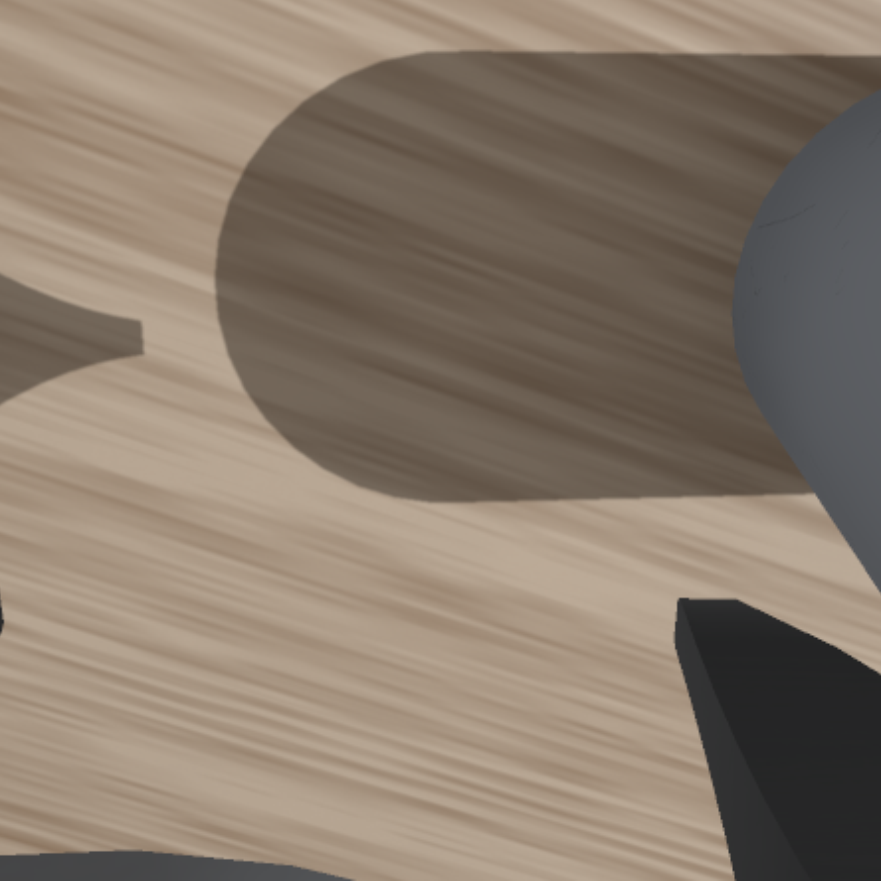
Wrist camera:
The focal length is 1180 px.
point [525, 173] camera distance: 16.6 centimetres
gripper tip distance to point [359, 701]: 10.0 centimetres
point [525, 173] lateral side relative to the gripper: right
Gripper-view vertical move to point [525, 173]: up
